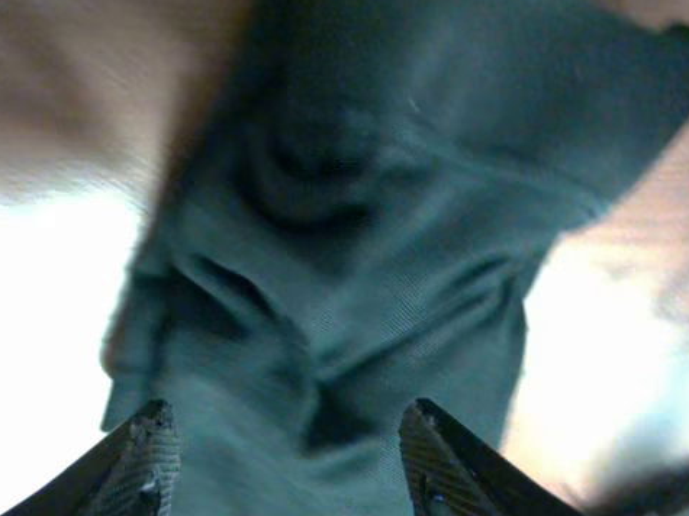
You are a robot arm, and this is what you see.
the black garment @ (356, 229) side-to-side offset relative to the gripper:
Right: 20 mm
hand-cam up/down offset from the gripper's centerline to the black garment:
Up: 17 mm
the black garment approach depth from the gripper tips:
61 mm
